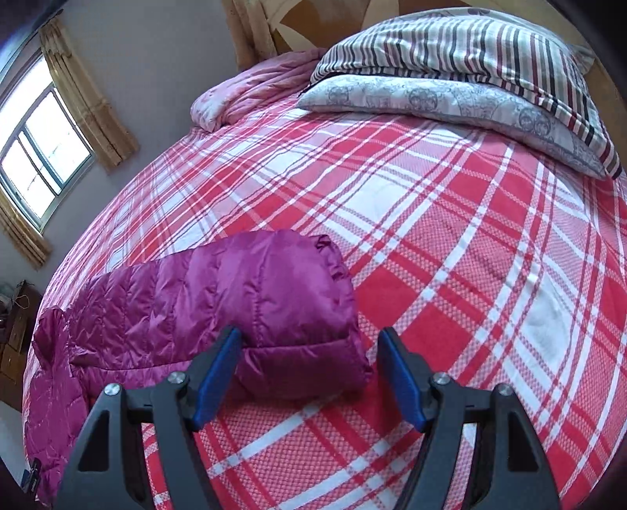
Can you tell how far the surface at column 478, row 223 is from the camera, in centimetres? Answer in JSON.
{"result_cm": 14.7}
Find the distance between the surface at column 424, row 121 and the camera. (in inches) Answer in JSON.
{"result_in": 10.1}
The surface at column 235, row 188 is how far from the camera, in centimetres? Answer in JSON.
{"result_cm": 31.1}
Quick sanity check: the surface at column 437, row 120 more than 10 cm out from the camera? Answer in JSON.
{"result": true}
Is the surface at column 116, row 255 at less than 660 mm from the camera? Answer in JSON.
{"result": true}
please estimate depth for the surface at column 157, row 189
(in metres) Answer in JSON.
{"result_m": 0.517}
